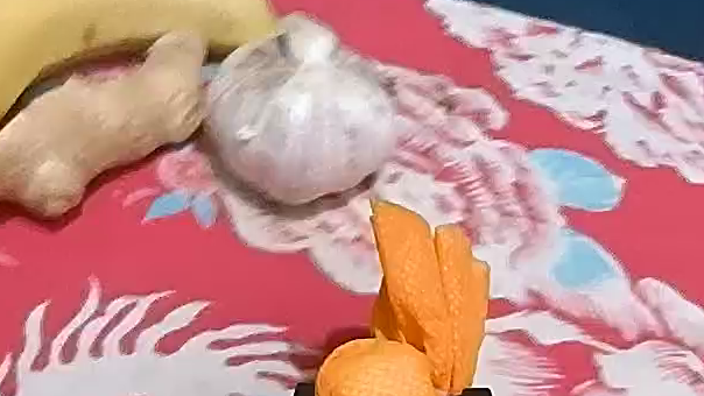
Planning a pinch grasp on the garlic bulb near column 302, row 120: how wide is it? Tell me briefly.
=> About 50 millimetres, judging by the image.
What's the 3D distance the garlic bulb near column 302, row 120 to the orange bag near column 380, row 393? Tell me briefly.
=> It's about 96 millimetres.
